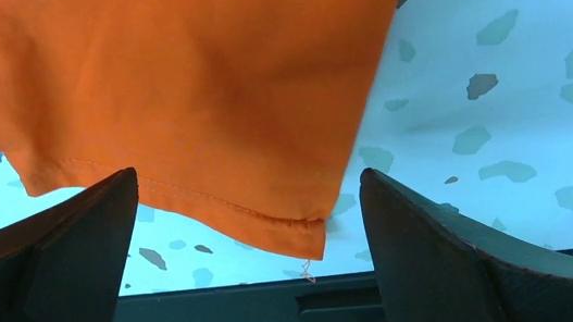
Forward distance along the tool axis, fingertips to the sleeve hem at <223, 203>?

1.8 cm

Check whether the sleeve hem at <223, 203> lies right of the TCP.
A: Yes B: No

B

